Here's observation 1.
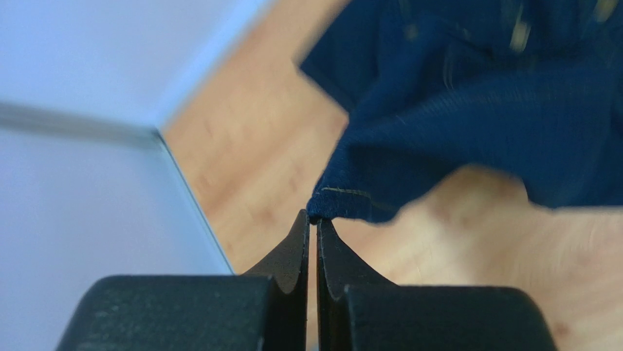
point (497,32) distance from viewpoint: 34.3 cm
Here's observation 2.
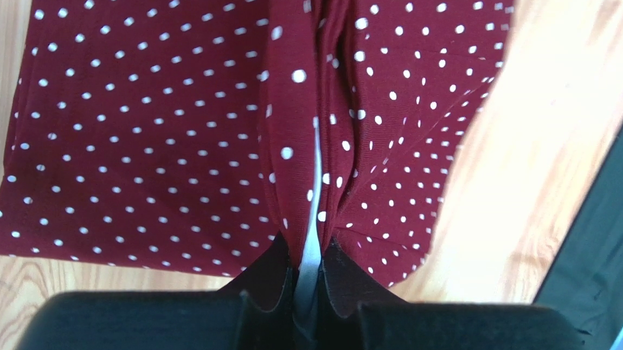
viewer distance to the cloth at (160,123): 19.1 cm
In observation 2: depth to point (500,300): 30.3 cm
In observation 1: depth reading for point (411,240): 41.5 cm
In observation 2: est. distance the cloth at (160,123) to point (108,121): 2.6 cm
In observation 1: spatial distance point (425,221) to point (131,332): 41.3 cm
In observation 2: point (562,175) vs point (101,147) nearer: point (101,147)
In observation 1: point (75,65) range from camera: 45.0 cm
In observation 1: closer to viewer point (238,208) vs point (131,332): point (131,332)
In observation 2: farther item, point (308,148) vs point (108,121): point (108,121)
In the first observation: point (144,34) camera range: 46.7 cm
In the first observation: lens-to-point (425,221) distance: 40.9 cm
